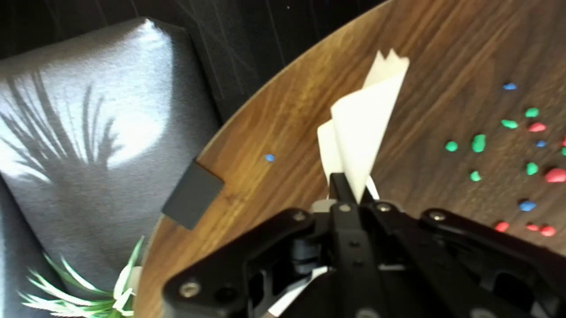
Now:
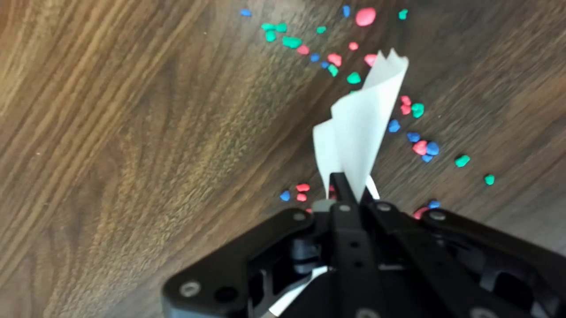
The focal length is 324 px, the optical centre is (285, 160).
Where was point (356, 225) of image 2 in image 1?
on the gripper
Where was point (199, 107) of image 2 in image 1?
[446, 177]
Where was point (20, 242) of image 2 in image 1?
hidden
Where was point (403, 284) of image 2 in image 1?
on the gripper
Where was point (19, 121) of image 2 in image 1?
[262, 204]
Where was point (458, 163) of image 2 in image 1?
out of view
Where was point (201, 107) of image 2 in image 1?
[448, 178]
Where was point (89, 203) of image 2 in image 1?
hidden
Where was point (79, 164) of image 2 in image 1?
hidden
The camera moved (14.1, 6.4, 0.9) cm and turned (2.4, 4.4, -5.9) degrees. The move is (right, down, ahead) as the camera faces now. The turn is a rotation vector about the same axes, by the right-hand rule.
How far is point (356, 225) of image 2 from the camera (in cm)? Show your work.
In image 1: it moves with the camera, so can't triangulate
Depth ≈ 11.4 cm
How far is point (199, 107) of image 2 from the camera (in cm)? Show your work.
In image 1: (446, 177)
Lens distortion: small
Without the rotation = (446, 177) rotated by (-2.4, -4.4, 5.9) degrees = (414, 205)
Shift in x = 414 - 199 = 215 px
Pixels from centre = 414 - 285 = 129 px
Depth = (focal length × move right - pixels from centre × move ahead) / shift = (324 × 14.1 - 129 × 0.9) / 215 = (4568.4 - 116.1) / 215 = 4452.3 / 215 = 20.7 cm
